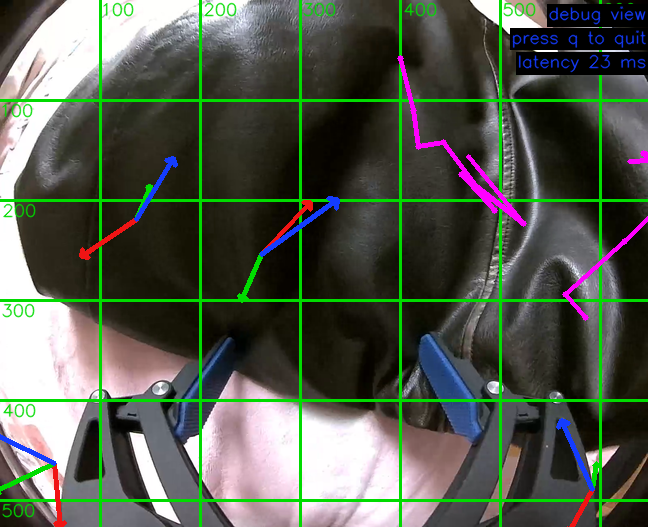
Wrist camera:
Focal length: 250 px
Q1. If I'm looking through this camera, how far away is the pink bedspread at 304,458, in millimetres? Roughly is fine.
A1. Approximately 109 mm.

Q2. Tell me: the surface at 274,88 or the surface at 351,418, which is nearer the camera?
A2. The surface at 274,88.

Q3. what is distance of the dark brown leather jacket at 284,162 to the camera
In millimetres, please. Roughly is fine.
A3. Approximately 91 mm.

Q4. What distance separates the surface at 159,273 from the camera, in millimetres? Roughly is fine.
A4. Approximately 93 mm.

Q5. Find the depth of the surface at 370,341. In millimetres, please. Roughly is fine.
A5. Approximately 111 mm.

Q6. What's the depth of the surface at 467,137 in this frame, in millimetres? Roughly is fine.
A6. Approximately 105 mm.

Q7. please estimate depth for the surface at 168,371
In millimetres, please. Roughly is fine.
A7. Approximately 102 mm.

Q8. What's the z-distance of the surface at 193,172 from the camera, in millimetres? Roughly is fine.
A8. Approximately 86 mm.

